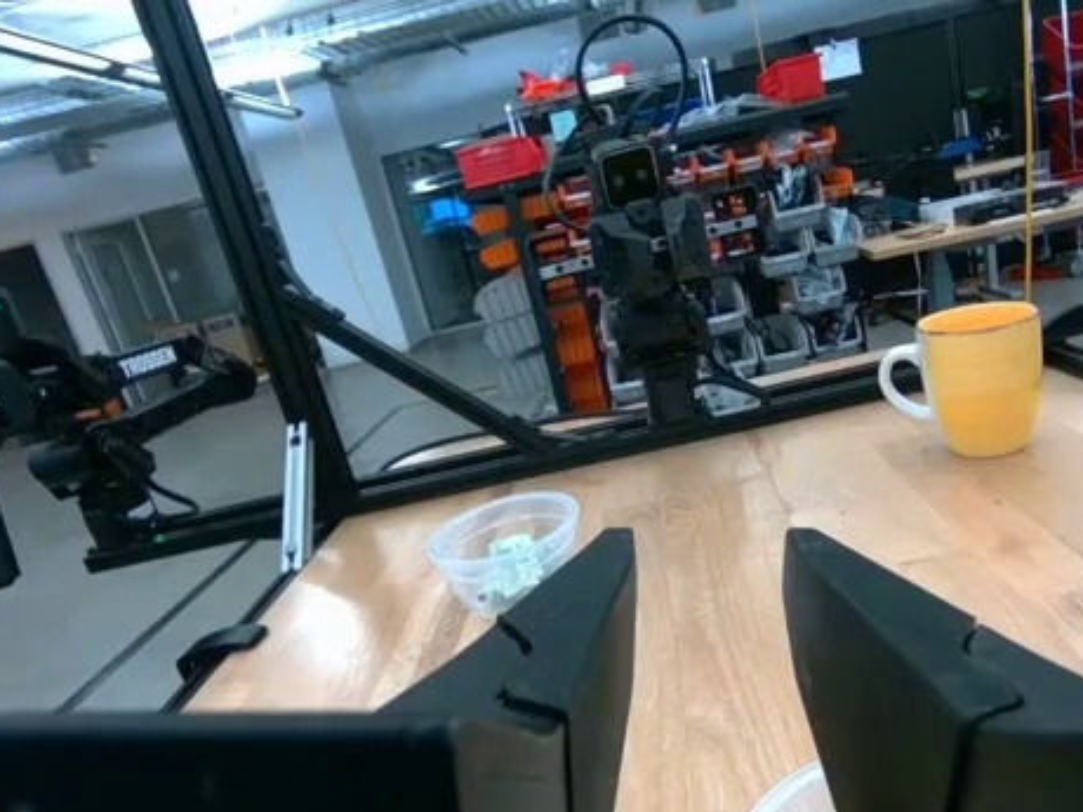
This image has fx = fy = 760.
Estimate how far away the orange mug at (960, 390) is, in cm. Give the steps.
True size ≈ 11.0 cm
Endpoints: (960, 309), (960, 453)
Size in pixels = 453 − 309 = 144 px
Distance from the camera = focal length × true size / size in pixels = 760 × 11.0 / 144 = 58.1 cm
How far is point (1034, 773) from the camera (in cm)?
5.0
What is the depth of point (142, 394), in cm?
84.7
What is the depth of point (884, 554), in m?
0.470
